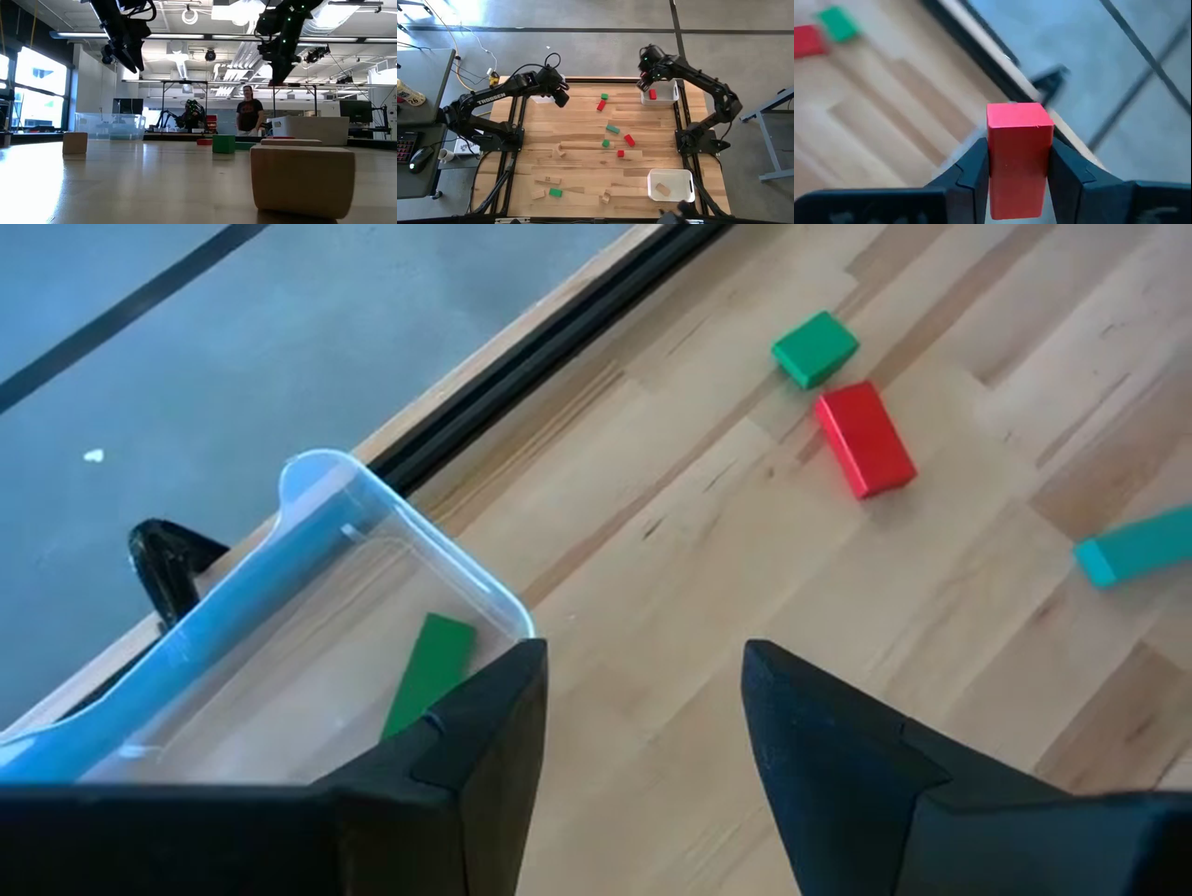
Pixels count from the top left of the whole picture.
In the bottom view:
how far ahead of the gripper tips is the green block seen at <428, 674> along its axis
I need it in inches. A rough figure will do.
6 in along the approach axis.
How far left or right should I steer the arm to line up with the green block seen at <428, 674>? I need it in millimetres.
Probably 94 mm left.
